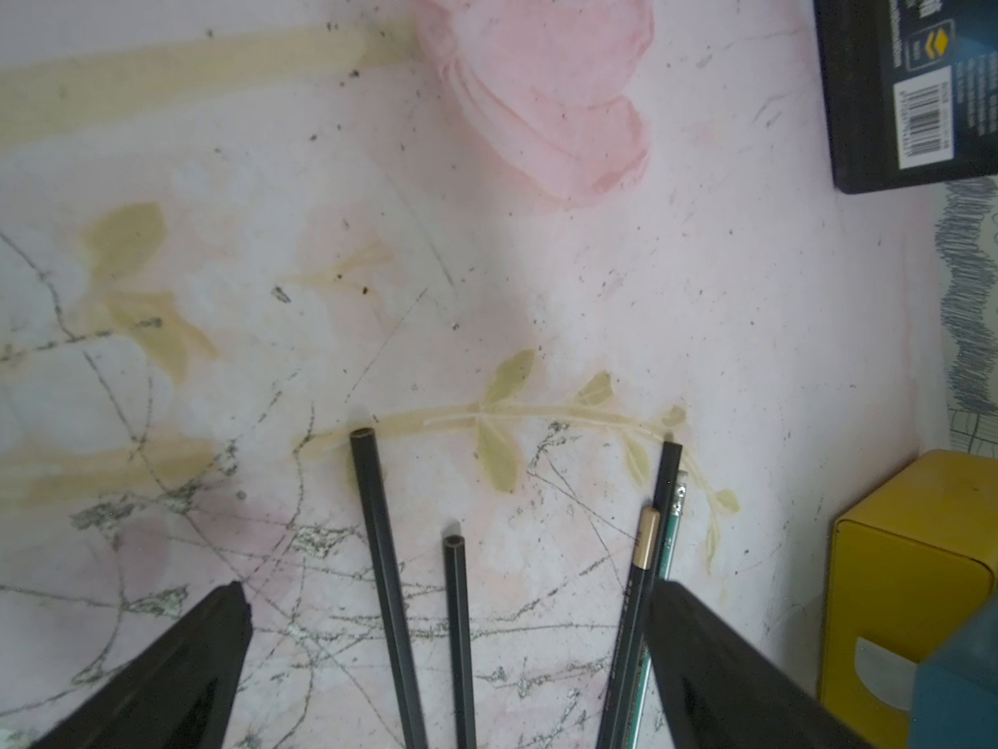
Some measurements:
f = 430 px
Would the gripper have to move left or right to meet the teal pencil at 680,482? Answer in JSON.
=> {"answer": "right"}
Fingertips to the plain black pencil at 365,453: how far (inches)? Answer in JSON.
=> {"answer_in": 1.8}
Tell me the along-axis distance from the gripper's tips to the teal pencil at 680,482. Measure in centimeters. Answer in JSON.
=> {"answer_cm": 10.0}
